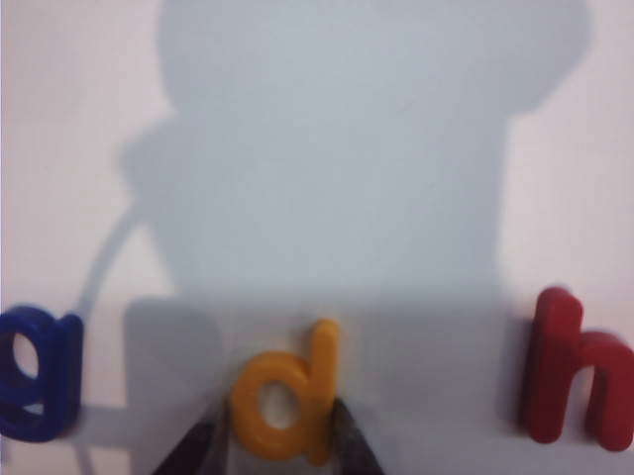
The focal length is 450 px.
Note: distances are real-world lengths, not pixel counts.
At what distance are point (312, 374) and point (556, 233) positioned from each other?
0.050m

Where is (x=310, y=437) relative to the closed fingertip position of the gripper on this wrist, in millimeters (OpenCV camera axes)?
(7, 2, -9)

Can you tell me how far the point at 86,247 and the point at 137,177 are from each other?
0.059 ft

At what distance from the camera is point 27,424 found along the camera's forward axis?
0.314 ft

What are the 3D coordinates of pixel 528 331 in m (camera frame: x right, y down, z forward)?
(0.038, 0.017, 0.083)

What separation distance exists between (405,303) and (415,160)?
0.026 metres

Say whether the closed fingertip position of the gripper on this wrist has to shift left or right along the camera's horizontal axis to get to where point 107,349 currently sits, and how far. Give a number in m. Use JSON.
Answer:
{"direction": "left", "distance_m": 0.035}

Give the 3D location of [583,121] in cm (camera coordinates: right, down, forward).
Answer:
(4.3, -1.9, 7.4)

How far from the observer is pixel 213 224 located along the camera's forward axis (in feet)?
0.276

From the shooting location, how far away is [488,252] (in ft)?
0.264

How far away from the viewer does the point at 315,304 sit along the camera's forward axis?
0.086 m

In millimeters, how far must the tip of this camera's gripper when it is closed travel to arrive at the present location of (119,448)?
36

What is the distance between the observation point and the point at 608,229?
7.7 centimetres

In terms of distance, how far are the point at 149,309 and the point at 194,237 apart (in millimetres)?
18

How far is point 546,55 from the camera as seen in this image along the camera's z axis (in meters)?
0.072

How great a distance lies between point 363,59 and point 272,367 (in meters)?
0.057

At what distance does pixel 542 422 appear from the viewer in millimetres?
81

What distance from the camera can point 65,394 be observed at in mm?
93

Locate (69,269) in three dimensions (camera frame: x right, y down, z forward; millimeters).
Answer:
(-50, 7, 89)

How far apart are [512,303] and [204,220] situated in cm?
5.9

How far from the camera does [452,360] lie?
86 mm
